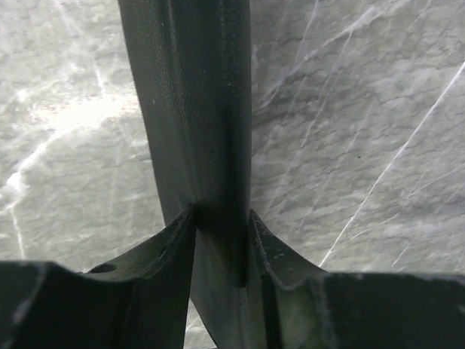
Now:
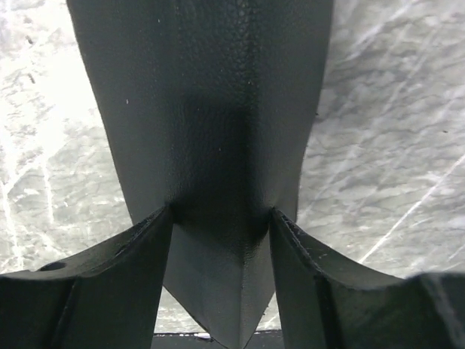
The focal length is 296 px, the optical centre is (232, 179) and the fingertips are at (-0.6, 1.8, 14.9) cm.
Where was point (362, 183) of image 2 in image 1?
[298, 205]
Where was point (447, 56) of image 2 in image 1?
[344, 99]
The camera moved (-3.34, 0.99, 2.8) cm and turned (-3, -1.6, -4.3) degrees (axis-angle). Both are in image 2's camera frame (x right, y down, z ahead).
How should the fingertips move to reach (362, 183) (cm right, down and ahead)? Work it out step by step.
In image 1: (298, 205)
Lens distortion: small
Corrected for the turn = (298, 205) rotated by (3, 1.6, 4.3) degrees = (305, 195)
Disparity in x = 305 - 362 = -57 px
Pixels from centre = 305 - 232 = 73 px
Depth = (focal length * move right - pixels from centre * move ahead) / disparity = (296 * (-3.34) - 73 * 2.8) / (-57) = (-988.64 - 204.4) / (-57) = -1193.04 / (-57) = 20.9 cm
Right of the camera = (x - centre x) * depth / focal length = (362 - 232) * 20.9 / 296 = 9.2 cm
Down from the camera = (y - centre y) * depth / focal length = (183 - 179) * 20.9 / 296 = 0.3 cm
From the fingertips = (right, down, depth) - fingertips = (9.2, 0.3, 20.9) - (-0.6, 1.8, 14.9) = (9.8, -1.5, 6.0) cm
Would closing now pinch that exact spot? no
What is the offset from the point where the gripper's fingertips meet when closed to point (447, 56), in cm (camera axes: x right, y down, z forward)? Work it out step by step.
In image 1: (344, 99)
Lens distortion: small
Corrected for the turn = (344, 99) rotated by (3, 1.6, 4.3) degrees = (362, 90)
Disparity in x = 362 - 447 = -85 px
Pixels from centre = 362 - 232 = 130 px
Depth = (focal length * move right - pixels from centre * move ahead) / disparity = (296 * (-3.34) - 130 * 2.8) / (-85) = (-988.64 - 364) / (-85) = -1352.64 / (-85) = 15.9 cm
Right of the camera: about 11.7 cm
Down from the camera: about -6.7 cm
From the fingertips = (right, down, depth) - fingertips = (11.7, -6.7, 15.9) - (-0.6, 1.8, 14.9) = (12.3, -8.5, 1.0) cm
Would closing now pinch that exact spot? no
